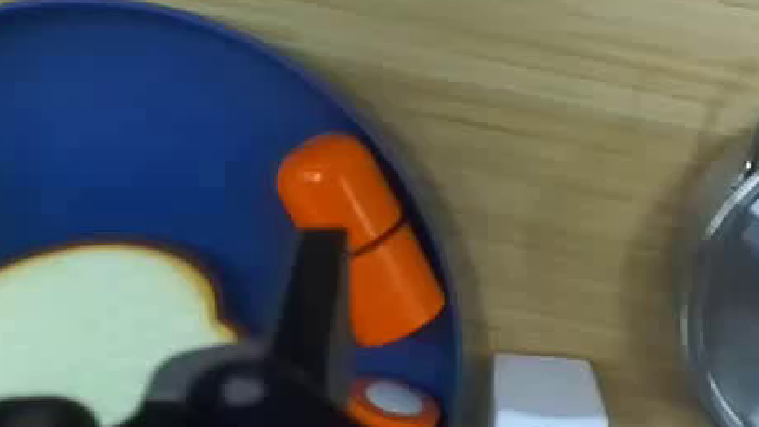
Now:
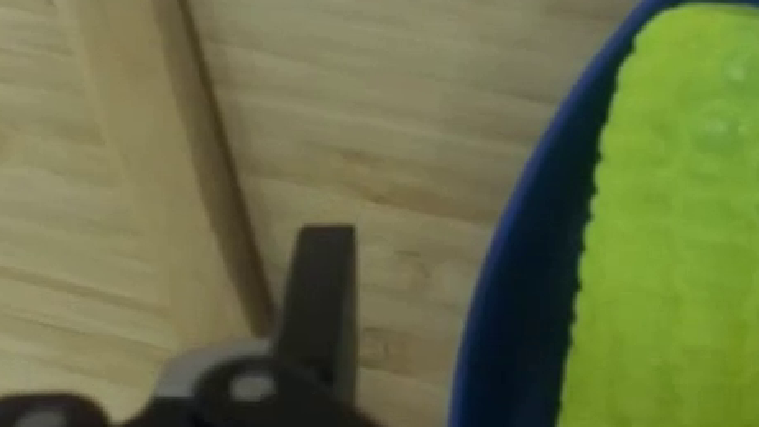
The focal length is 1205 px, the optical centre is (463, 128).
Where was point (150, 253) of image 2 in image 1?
out of view
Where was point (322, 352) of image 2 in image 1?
on the gripper
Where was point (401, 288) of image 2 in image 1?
out of view
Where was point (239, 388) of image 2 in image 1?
on the gripper
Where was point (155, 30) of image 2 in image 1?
out of view
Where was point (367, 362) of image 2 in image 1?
out of view
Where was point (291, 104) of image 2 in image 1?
out of view
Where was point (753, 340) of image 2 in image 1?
out of view
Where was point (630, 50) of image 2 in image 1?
out of view
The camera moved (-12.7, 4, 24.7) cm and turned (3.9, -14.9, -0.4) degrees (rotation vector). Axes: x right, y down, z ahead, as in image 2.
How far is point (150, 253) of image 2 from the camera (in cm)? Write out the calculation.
Match in image 1: out of view, so can't triangulate
Estimated depth: about 22.0 cm
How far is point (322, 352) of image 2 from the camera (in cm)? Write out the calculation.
Match in image 1: it moves with the camera, so can't triangulate
Estimated depth: about 12.6 cm
